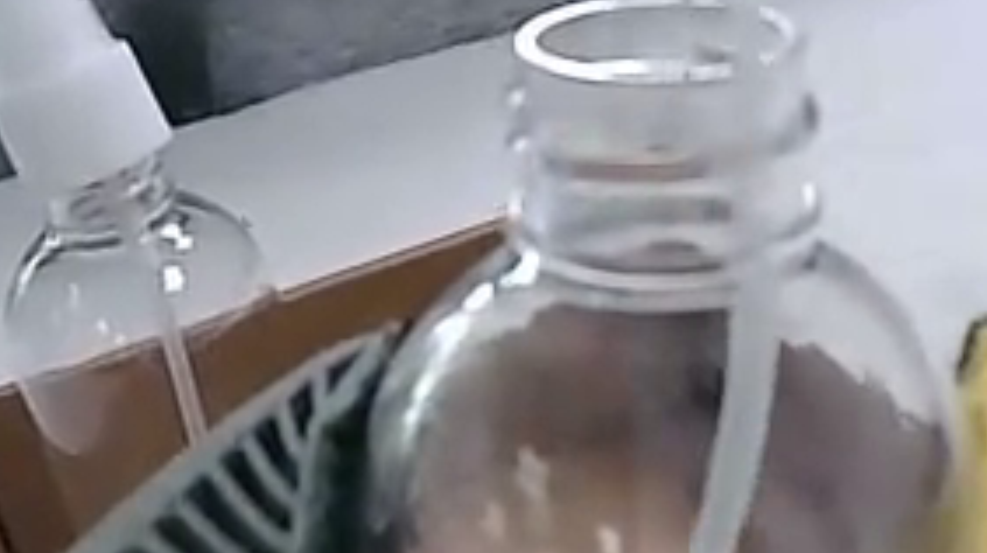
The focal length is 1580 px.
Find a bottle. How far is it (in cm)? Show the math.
Position in the image: (544, 425)
Endpoints: (372, 448), (957, 448)
Size in pixels = 957 - 372 = 585 px
Actual size ≈ 4.1 cm
Depth = focal length · actual size / size in pixels = 1580 · 4.1 / 585 = 11.1 cm
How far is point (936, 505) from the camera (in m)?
0.108
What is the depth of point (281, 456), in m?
0.105
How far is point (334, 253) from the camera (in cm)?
45.2
